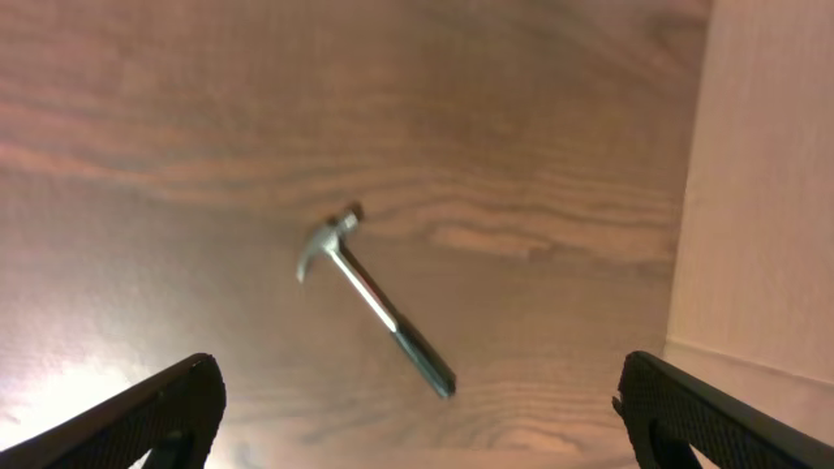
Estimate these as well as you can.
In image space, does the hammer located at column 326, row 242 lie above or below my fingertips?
above
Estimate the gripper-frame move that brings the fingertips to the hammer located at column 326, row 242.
left 72 mm; down 79 mm; forward 238 mm
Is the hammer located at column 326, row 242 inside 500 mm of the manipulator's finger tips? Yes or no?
yes
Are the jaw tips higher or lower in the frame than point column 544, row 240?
lower
